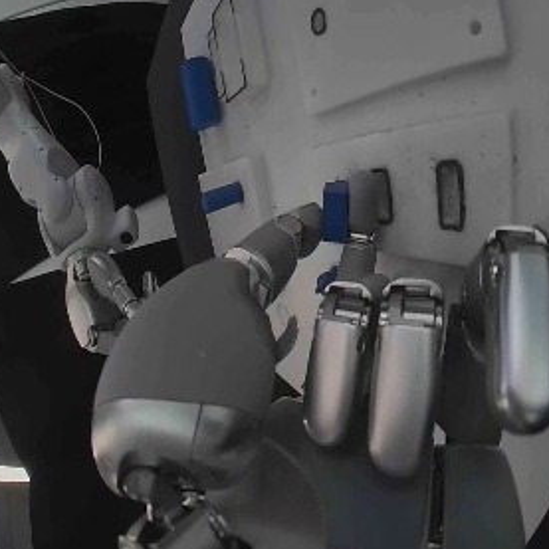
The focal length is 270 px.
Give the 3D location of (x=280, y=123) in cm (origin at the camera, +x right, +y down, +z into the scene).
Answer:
(0.3, -8.4, 17.4)

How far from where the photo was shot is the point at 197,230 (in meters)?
0.433

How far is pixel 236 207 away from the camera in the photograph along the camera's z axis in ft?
0.804

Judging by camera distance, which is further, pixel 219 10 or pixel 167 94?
pixel 167 94

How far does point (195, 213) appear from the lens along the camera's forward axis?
1.364ft

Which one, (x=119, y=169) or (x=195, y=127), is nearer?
(x=195, y=127)

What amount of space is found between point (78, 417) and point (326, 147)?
4.556 feet

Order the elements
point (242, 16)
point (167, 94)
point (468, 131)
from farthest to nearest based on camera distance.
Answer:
point (167, 94), point (242, 16), point (468, 131)

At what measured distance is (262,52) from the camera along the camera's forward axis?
16.2 centimetres

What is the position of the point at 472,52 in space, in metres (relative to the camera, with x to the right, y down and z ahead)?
(0.066, -0.059, 0.062)

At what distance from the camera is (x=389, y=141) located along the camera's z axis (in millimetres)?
103

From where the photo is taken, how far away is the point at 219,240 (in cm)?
31.1

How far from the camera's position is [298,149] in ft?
0.549

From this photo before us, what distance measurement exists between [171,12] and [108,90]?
1.196 m

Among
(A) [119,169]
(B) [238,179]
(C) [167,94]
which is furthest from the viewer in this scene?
(A) [119,169]

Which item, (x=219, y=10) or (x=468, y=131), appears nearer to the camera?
(x=468, y=131)

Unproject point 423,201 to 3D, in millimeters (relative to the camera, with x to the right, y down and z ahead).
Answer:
(62, -24, 98)

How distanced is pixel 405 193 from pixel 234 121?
0.176 m

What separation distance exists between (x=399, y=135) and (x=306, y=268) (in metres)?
0.115

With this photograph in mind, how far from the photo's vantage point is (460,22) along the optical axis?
61mm

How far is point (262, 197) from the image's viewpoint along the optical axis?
21.2cm

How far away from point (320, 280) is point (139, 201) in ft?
4.787

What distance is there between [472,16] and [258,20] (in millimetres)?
149
